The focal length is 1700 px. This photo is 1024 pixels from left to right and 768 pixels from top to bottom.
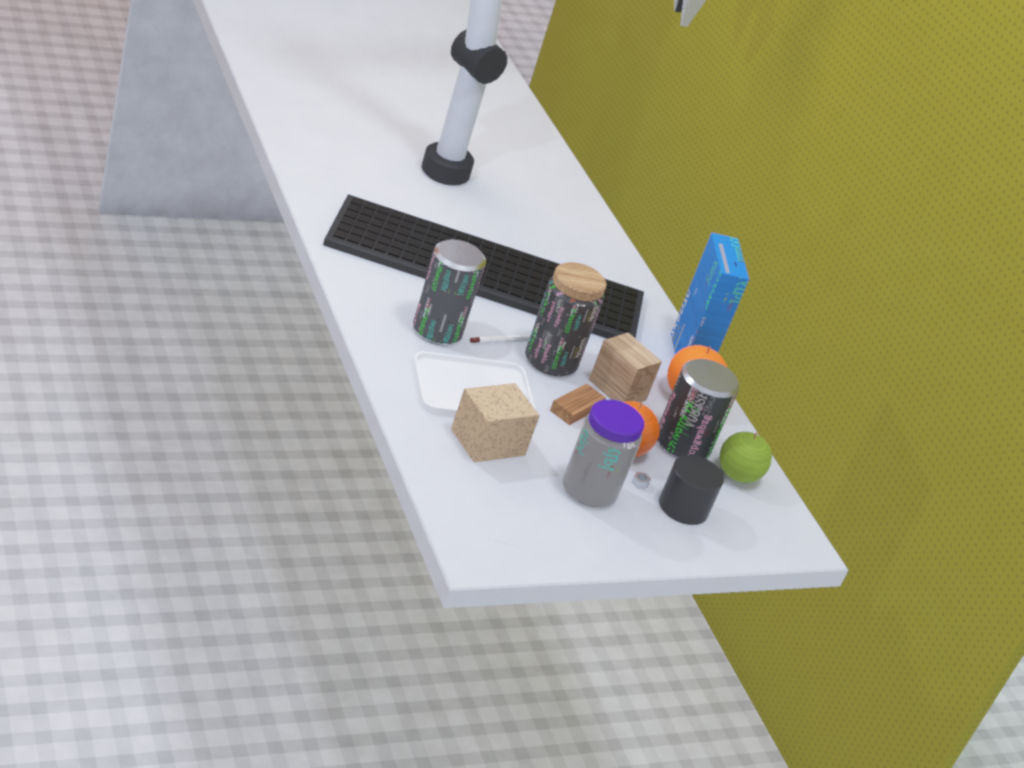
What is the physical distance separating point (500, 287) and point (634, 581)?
1.745ft

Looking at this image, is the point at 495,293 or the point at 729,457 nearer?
the point at 729,457

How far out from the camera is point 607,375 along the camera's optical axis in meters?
2.146

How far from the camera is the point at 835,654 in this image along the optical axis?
2591 millimetres

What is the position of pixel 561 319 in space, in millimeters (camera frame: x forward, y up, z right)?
(2103, 80, 61)

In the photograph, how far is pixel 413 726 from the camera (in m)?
2.557

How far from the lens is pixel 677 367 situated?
85.00 inches

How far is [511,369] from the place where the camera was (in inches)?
84.22

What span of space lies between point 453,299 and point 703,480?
0.388 m

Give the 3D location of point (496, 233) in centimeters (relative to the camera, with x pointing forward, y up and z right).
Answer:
(240.2, 21.3, -2.2)

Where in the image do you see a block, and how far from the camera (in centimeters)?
[576,404], 209.3 centimeters

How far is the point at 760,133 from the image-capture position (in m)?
2.785

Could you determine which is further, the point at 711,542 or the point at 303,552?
the point at 303,552

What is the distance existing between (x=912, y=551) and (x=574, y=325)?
2.187 ft

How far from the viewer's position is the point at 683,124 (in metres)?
3.009

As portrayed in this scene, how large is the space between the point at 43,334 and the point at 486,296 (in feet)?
3.753

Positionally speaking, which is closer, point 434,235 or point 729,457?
point 729,457

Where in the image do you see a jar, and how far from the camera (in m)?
[603,453], 1.916 m

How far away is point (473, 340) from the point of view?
7.097 ft
